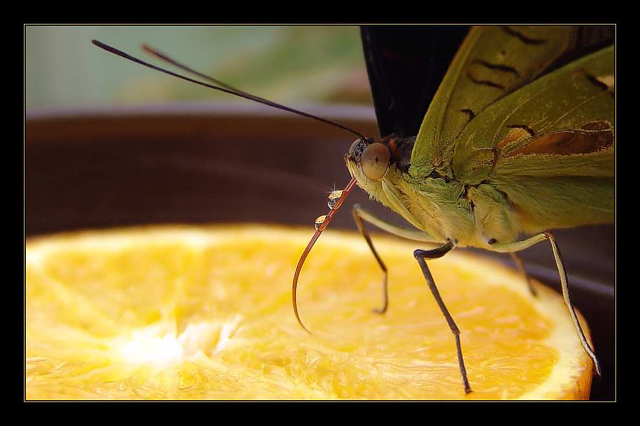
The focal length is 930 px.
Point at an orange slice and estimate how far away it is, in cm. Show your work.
Pixel: (258, 334)
Edges: (29, 306), (576, 337)
Apparent size = √((576 − 29)² + (337 − 306)²) = 548 px
Real size ≈ 5.3 cm
Depth = focal length × real size ÷ apparent size = 930 × 5.3 ÷ 548 = 9.0 cm
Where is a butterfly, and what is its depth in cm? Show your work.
Pixel: (481, 142)
Edges: (97, 45), (613, 126)
Apparent size = √((613 − 97)² + (126 − 45)²) = 522 px
Real size ≈ 4.5 cm
Depth = focal length × real size ÷ apparent size = 930 × 4.5 ÷ 522 = 8.0 cm
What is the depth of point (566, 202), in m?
0.084
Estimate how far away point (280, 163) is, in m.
0.112
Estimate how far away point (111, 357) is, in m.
0.084
